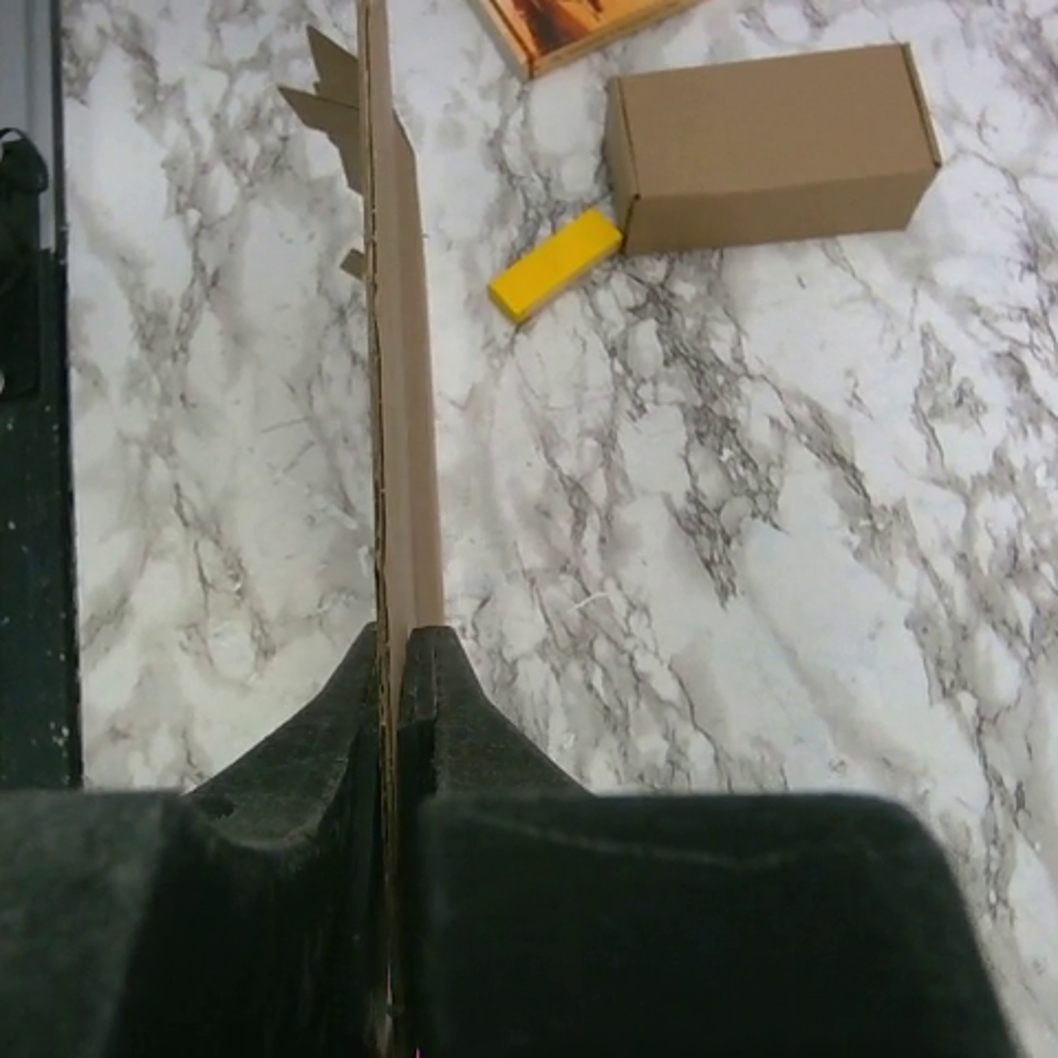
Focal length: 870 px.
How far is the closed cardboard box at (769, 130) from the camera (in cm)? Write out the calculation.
Actual size ≈ 10.9 cm
Opposite edges: (761, 60), (783, 242)
Size in pixels = sqrt((783 - 761)^2 + (242 - 60)^2) = 183 px
Depth = focal length * actual size / size in pixels = 870 * 10.9 / 183 = 51.8 cm
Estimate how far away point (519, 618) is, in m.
0.497
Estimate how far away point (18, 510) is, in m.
0.539
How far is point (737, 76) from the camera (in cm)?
52.4
